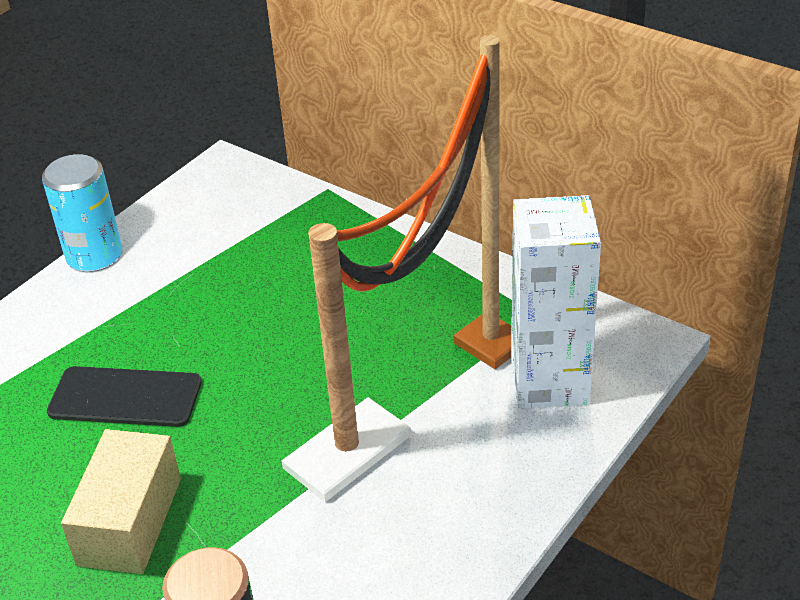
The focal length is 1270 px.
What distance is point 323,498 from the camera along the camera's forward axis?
3.868ft

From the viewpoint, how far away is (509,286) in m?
1.398

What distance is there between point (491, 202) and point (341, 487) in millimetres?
302

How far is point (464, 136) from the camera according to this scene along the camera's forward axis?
112.1 cm

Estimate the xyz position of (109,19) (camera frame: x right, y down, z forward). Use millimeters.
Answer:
(-725, -700, 3179)

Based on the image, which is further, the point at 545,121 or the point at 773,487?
the point at 773,487

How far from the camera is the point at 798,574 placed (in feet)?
6.047

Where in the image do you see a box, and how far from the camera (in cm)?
(122, 501), 111.5 cm

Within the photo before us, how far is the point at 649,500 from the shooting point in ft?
5.757

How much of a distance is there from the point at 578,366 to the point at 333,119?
61.5cm

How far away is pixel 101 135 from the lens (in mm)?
2790

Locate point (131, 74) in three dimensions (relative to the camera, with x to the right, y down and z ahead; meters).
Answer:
(-0.628, -0.527, 2.976)

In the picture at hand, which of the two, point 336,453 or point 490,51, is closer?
point 490,51

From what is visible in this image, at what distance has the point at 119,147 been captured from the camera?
2752mm

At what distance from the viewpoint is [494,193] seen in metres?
1.190

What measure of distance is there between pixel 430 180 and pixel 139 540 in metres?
0.406

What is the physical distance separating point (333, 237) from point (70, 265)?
0.522 m

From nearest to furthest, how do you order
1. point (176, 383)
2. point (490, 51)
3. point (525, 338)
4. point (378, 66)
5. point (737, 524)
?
point (490, 51), point (525, 338), point (176, 383), point (378, 66), point (737, 524)
